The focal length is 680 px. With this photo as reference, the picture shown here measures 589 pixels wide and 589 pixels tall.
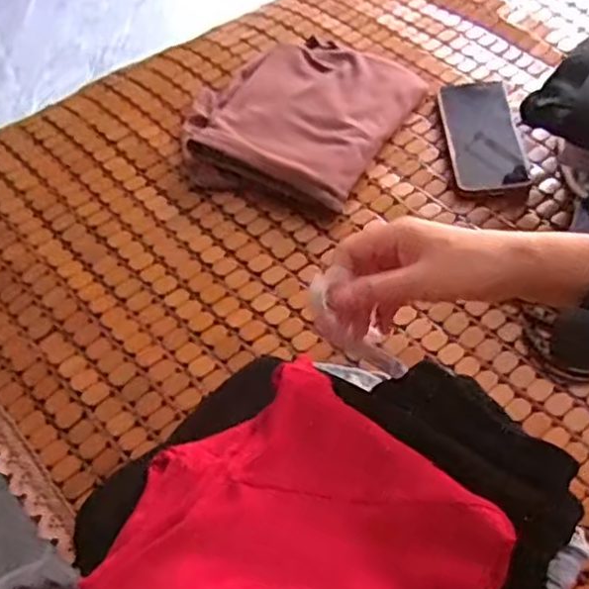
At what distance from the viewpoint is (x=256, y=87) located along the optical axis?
784 millimetres

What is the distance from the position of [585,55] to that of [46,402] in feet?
1.923

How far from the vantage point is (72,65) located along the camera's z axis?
5.147ft

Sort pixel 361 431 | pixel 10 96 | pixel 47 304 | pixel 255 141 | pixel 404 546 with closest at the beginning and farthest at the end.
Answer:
pixel 404 546
pixel 361 431
pixel 47 304
pixel 255 141
pixel 10 96

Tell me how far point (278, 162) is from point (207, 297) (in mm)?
157

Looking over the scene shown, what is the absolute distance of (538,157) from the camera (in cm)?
73.5

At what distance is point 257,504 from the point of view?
417 millimetres

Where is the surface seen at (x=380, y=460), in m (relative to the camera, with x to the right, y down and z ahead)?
(0.055, 0.107, 0.421)

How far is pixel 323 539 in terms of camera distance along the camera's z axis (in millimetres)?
399

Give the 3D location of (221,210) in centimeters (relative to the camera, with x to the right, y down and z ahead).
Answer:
(-7.4, -8.3, 70.5)

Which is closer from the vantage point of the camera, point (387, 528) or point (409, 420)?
point (387, 528)

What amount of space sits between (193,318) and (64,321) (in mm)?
117

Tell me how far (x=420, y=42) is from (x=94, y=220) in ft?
1.476

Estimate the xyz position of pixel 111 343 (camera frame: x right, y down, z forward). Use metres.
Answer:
(-0.164, 0.046, 0.612)

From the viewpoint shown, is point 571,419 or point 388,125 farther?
point 388,125

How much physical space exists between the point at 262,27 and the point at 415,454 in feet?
2.160

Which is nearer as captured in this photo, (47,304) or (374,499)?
(374,499)

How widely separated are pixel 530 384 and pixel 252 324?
0.821 feet

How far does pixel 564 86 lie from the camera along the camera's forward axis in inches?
25.17

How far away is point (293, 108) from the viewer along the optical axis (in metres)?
0.753

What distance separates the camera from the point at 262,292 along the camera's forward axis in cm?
64.3

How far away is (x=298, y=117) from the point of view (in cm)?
74.5

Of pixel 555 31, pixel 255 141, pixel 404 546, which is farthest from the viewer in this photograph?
pixel 555 31
